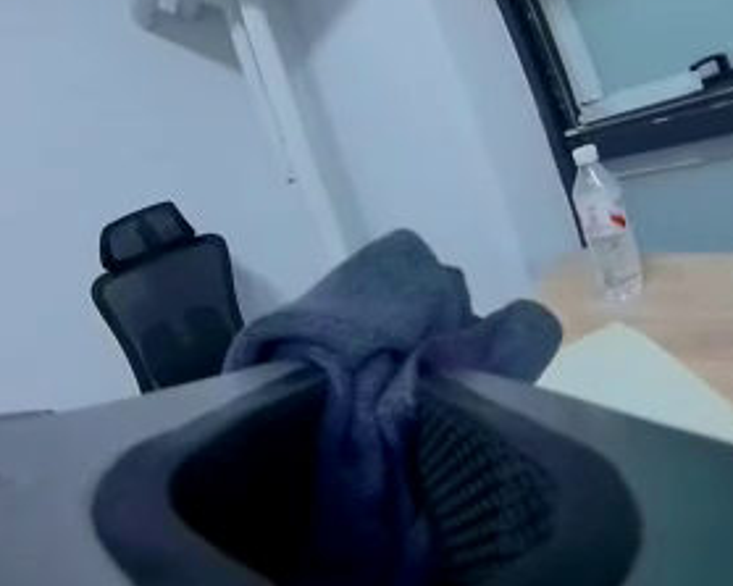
Input: How far back from the lens is the sheet at (x=668, y=374)? Give it in cm.
Output: 30.4 centimeters
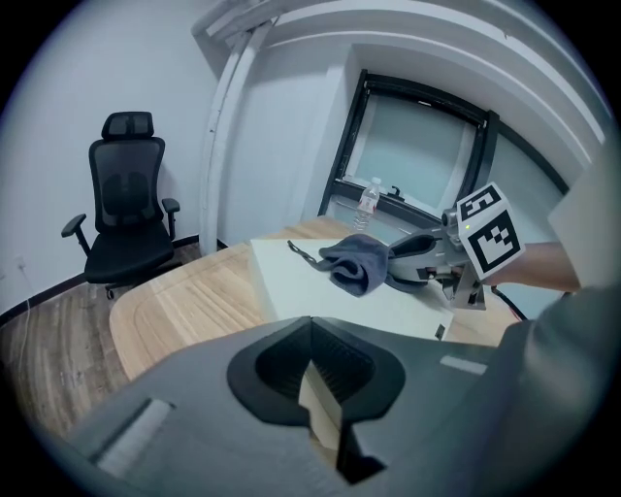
Input: How far back from the lens is point (x=301, y=237)? Give it in cm.
Output: 41.1 centimeters
